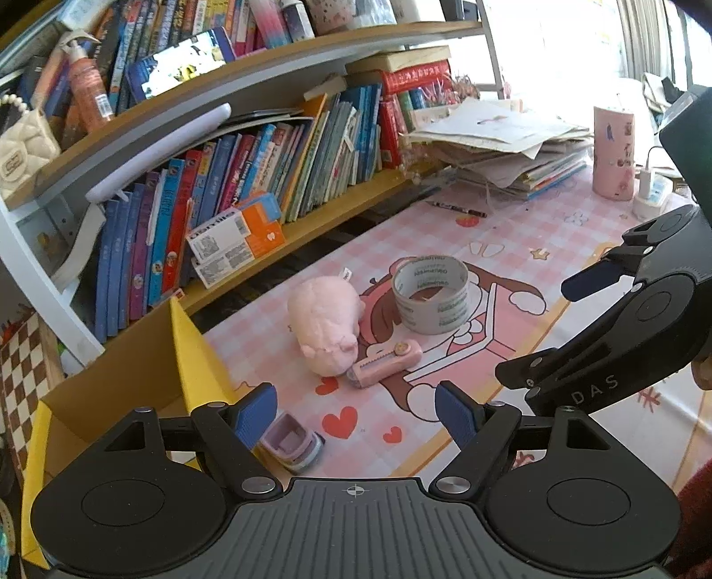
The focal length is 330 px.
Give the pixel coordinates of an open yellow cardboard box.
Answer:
[196,356]

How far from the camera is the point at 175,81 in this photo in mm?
324

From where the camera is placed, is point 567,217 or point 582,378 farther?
point 567,217

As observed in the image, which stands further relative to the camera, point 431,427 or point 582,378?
point 431,427

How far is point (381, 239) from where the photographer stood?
50.7cm

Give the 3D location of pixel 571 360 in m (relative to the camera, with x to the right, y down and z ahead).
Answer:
(0.087, 0.022, 0.114)

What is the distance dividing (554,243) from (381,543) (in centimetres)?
45.0

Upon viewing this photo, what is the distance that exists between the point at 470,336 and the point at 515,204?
0.298 m

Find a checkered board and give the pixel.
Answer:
(20, 379)

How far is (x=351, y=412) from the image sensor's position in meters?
0.291

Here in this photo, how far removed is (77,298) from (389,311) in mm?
479

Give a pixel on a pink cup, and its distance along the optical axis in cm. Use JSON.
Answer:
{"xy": [613, 152], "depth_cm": 37.9}

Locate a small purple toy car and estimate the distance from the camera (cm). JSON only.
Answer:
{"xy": [292, 443], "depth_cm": 24.8}

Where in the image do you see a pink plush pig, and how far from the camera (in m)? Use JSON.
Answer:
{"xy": [327, 328], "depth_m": 0.297}

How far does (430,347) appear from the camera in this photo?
323 mm

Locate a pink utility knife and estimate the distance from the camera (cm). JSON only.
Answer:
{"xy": [385, 363], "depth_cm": 30.6}

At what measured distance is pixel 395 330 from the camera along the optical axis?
355 mm

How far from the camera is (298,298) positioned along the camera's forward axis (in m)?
0.323

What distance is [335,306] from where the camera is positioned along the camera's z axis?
31.3 cm

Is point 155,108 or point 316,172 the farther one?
point 316,172

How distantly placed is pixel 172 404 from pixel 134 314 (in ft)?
0.639

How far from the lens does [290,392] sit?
32.8 centimetres

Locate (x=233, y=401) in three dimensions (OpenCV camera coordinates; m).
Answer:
(-0.125, 0.095, 0.309)
